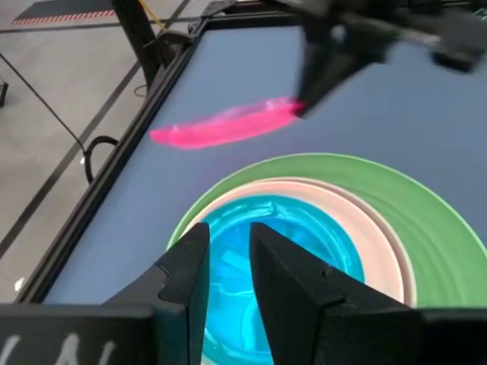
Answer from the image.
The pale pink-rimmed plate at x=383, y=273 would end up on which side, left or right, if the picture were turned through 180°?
Left.

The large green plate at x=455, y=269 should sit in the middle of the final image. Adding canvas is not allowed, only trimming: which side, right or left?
Left.

